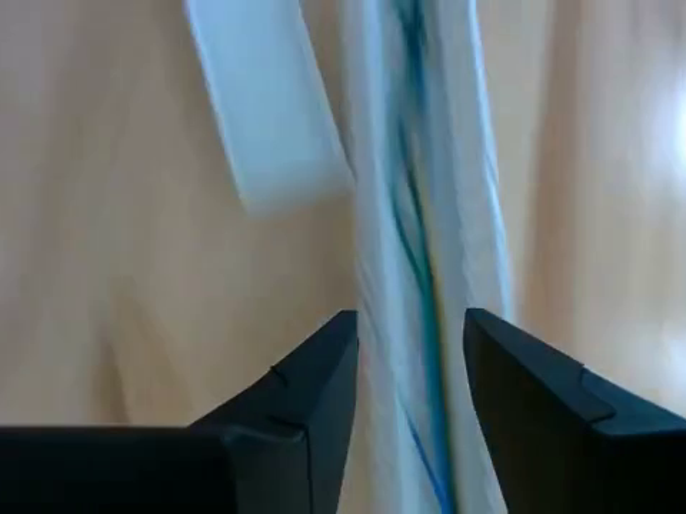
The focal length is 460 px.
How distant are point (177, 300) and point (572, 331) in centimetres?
18.7

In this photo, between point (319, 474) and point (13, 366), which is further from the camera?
point (13, 366)

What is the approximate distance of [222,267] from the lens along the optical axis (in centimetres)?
20.1

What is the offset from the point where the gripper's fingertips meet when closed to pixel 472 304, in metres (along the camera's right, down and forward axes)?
(0.041, 0.004, 0.108)

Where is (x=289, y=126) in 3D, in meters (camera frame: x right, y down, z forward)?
(-0.024, -0.059, 0.214)

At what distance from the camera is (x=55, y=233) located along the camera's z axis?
19.2cm

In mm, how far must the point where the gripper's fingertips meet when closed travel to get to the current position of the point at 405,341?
105

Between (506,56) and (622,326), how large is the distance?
0.156 metres

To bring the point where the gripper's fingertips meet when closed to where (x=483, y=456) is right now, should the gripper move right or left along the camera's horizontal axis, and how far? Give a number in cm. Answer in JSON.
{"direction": "right", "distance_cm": 4.5}

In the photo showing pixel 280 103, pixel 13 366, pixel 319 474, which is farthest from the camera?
pixel 280 103

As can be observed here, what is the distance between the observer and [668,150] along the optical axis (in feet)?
0.820

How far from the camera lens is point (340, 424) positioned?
78 millimetres

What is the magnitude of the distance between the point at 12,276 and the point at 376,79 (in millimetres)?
174

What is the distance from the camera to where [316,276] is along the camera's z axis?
0.681ft

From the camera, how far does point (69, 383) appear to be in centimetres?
18.6

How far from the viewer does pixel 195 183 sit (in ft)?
0.668

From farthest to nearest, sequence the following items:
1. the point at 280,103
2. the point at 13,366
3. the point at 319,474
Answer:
the point at 280,103, the point at 13,366, the point at 319,474

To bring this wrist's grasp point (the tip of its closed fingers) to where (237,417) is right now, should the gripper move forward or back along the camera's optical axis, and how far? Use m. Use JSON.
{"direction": "back", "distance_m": 0.048}

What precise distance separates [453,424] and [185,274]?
0.444 ft

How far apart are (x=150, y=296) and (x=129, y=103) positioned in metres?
0.082

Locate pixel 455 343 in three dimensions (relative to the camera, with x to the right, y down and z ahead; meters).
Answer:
(0.053, 0.040, 0.213)

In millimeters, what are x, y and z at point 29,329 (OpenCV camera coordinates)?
(-119, 28, 187)

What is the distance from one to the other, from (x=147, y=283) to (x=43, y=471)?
0.169 meters

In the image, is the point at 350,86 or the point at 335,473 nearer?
the point at 335,473

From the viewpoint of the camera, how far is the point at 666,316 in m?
0.237

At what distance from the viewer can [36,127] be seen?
0.643 ft

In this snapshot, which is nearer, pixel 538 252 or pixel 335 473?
pixel 335 473
